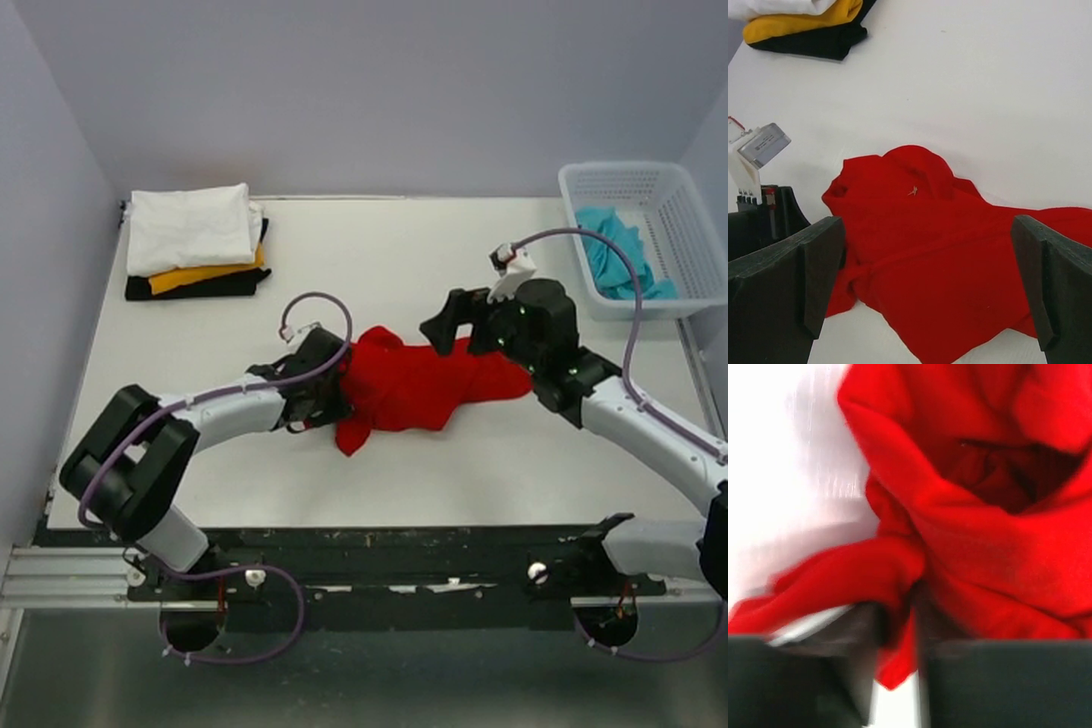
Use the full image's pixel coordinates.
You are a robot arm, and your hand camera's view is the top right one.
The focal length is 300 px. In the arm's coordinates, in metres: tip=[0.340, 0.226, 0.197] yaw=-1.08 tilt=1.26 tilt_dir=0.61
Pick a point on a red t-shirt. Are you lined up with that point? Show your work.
Red t-shirt: at (945, 243)
Spot straight below the gripper: (989, 258)
Error right in the image ≈ -0.042 m
Error up in the image ≈ 0.017 m
Image right, in the arm's axes = (cos(yaw), sin(yaw)) = (cos(-1.08), sin(-1.08)) = (0.471, -0.882)
Image up, in the arm's axes = (-sin(yaw), cos(yaw)) = (0.882, 0.471)
Move = error right × image right + error up × image up = -0.042 × (0.471, -0.882) + 0.017 × (0.882, 0.471) = (-0.005, 0.045) m
New position = tip + move = (0.340, 0.226) + (-0.005, 0.045) = (0.335, 0.271) m
Distance to move = √((-0.005)² + 0.045²) = 0.045 m
Lined up (within 0.02 m)? 0.045 ≥ 0.02, so no
